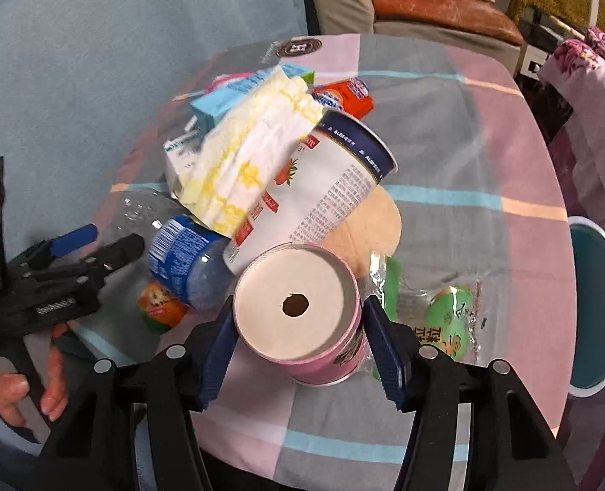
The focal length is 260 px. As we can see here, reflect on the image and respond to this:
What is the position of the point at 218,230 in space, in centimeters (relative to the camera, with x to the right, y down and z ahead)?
(-5.4, -1.0, 16.4)

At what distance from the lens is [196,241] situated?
0.533ft

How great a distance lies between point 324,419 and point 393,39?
527mm

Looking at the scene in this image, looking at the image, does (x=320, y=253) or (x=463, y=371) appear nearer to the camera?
(x=463, y=371)

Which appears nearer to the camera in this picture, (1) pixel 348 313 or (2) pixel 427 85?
(1) pixel 348 313

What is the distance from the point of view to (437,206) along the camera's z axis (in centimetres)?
19.9

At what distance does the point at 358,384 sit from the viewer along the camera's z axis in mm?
161

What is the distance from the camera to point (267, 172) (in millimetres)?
172

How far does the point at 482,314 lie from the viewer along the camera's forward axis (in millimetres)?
157

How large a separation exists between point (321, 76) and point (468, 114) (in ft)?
0.661

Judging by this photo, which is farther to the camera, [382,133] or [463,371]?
[382,133]

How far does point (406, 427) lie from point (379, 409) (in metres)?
0.025

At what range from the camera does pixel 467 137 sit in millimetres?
219

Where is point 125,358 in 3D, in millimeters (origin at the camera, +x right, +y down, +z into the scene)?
(-177, 115, 201)

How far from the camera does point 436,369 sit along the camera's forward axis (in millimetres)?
65

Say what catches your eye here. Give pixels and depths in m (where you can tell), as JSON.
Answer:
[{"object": "pink paper cup", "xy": [329, 362], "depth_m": 0.101}, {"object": "teal bin", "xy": [602, 316]}, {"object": "clear wrapper", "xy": [444, 316]}]

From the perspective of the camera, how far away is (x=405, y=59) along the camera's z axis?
0.296 m
